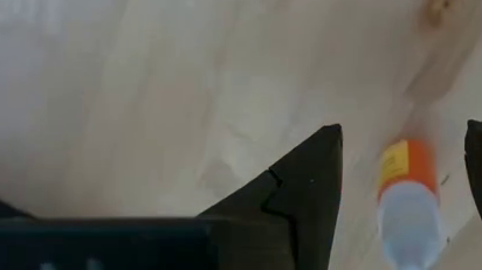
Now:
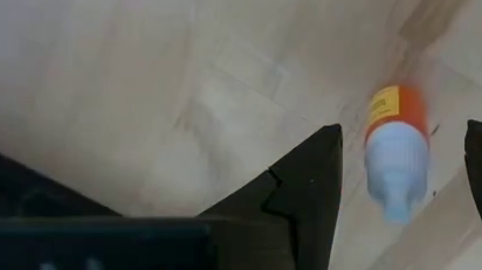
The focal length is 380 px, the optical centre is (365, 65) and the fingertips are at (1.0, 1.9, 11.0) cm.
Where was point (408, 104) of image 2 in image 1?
[417, 162]
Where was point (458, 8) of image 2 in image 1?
[460, 66]
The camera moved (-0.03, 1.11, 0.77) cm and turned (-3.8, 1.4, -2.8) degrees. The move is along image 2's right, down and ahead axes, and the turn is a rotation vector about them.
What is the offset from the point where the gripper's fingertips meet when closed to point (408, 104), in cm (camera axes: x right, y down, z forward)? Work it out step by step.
In image 1: (417, 162)
Lens distortion: small
Corrected for the turn = (417, 162) rotated by (3.8, -1.4, 2.8) degrees = (403, 137)
Parallax in y = 137 − 104 = 33 px
Pixels from centre = 137 − 65 = 72 px
Depth = (focal length × move down − pixels from centre × move ahead) ÷ parallax = (380 × 1.11 − 72 × 0.77) ÷ 33 = (421.8 − 55.44) ÷ 33 = 366.36 ÷ 33 = 11.1 cm
Right of the camera = (x − centre x) × depth ÷ focal length = (408 − 365) × 11.1 ÷ 380 = 1.3 cm
Down from the camera = (y − centre y) × depth ÷ focal length = (104 − 65) × 11.1 ÷ 380 = 1.1 cm
From the fingertips = (right, down, depth) − fingertips = (1.3, 1.1, 11.1) − (1.0, 1.9, 11.0) = (0.3, -0.8, 0.1) cm
Between the fingers? yes
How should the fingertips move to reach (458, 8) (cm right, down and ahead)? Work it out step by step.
In image 1: (460, 66)
Lens distortion: small
Corrected for the turn = (460, 66) rotated by (3.8, -1.4, 2.8) degrees = (451, 45)
Parallax in y = 45 − 8 = 37 px
Pixels from centre = 45 − 65 = -20 px
Depth = (focal length × move down − pixels from centre × move ahead) ÷ parallax = (380 × 1.11 − (-20) × 0.77) ÷ 37 = (421.8 − (-15.4)) ÷ 37 = 437.2 ÷ 37 = 11.8 cm
Right of the camera = (x − centre x) × depth ÷ focal length = (458 − 365) × 11.8 ÷ 380 = 2.9 cm
Down from the camera = (y − centre y) × depth ÷ focal length = (8 − 65) × 11.8 ÷ 380 = -1.8 cm
From the fingertips = (right, down, depth) − fingertips = (2.9, -1.8, 11.8) − (1.0, 1.9, 11.0) = (1.9, -3.7, 0.8) cm
Between the fingers? no
